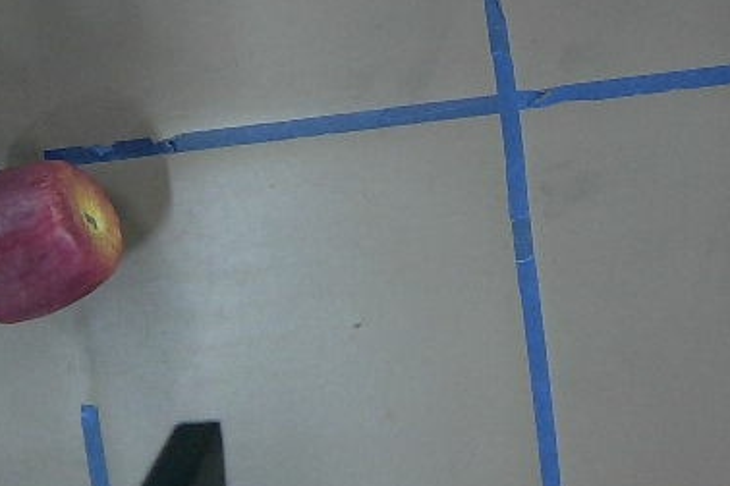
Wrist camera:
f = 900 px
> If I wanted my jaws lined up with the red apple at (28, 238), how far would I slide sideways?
20 centimetres to the left
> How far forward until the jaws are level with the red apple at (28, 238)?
~26 centimetres
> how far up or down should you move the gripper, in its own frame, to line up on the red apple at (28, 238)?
3 centimetres down
